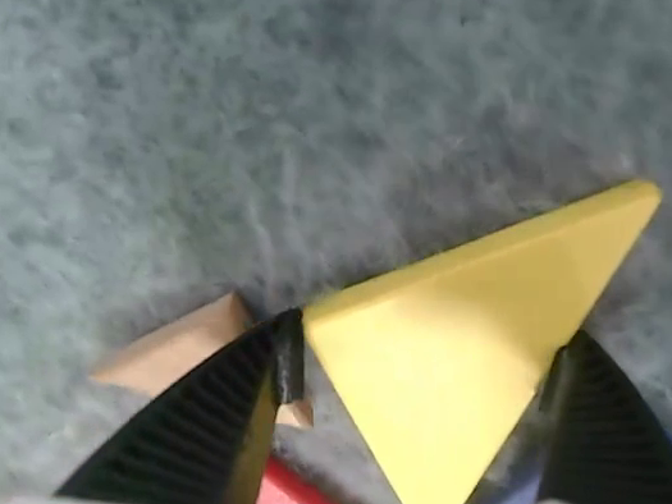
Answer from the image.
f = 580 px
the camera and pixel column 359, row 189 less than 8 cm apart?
no

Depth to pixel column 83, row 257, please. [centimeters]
12.0 cm

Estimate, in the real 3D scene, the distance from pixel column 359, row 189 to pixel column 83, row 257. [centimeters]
5.9 cm

